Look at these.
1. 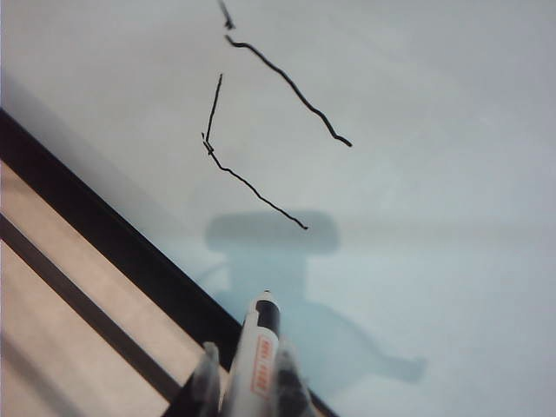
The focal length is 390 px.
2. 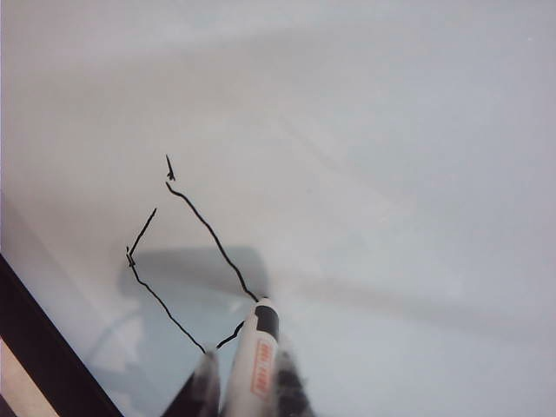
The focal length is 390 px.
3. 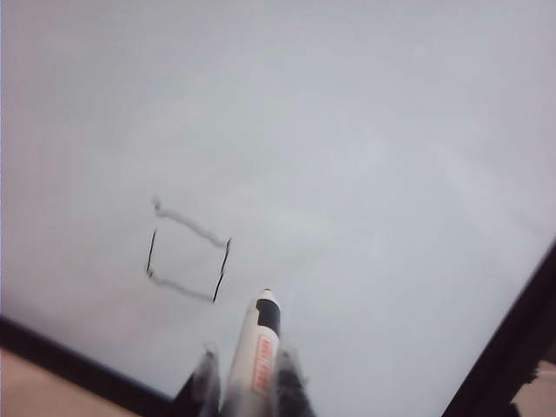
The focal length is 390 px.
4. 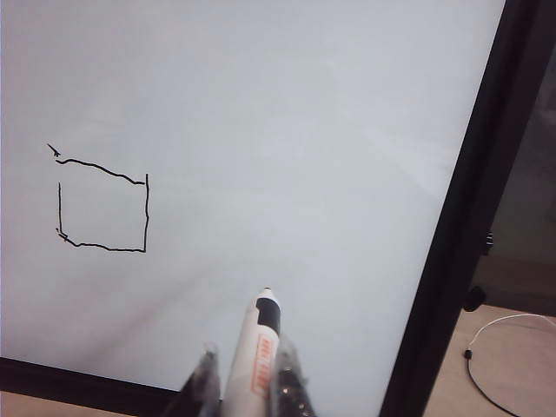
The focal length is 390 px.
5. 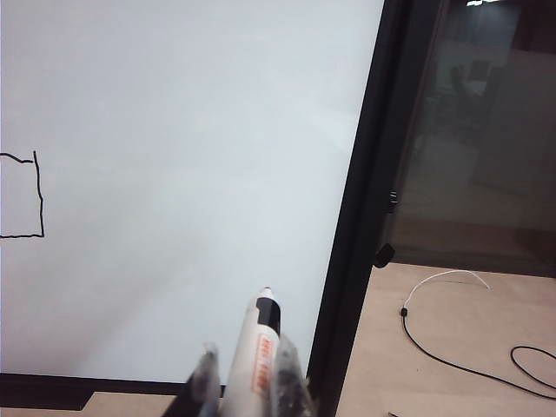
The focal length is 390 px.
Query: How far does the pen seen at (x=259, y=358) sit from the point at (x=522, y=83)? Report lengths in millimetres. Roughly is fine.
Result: about 2160 millimetres
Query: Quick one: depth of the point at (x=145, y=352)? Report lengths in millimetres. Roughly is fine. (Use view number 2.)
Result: about 284 millimetres
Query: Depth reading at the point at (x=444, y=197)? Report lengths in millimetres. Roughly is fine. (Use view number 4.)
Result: about 331 millimetres
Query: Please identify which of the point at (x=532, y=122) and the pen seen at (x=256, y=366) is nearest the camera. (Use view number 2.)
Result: the pen seen at (x=256, y=366)
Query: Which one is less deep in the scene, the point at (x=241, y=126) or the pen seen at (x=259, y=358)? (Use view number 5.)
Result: the pen seen at (x=259, y=358)
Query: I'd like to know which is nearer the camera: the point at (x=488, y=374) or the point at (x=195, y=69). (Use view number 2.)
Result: the point at (x=488, y=374)
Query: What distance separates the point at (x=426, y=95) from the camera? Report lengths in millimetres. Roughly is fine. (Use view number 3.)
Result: about 300 millimetres
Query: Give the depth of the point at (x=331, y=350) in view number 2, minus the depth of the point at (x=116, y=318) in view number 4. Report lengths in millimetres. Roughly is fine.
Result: -207 millimetres
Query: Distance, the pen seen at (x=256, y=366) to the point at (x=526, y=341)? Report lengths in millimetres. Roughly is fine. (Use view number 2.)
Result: about 105 millimetres
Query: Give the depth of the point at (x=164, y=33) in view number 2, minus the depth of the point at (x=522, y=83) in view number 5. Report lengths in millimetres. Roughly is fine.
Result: -1659 millimetres
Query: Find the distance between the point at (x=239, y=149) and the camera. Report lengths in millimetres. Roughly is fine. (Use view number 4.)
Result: about 333 millimetres
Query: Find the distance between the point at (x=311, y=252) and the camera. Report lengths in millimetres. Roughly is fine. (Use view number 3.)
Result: about 370 millimetres
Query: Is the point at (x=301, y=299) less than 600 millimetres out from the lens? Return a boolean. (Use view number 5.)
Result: true
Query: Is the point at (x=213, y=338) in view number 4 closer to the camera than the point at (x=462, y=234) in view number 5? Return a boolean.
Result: true
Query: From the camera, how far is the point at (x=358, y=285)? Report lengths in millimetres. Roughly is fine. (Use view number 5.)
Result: about 365 millimetres
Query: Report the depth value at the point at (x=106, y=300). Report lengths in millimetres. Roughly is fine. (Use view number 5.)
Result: about 371 millimetres
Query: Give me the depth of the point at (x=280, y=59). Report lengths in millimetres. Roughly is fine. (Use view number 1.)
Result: about 437 millimetres
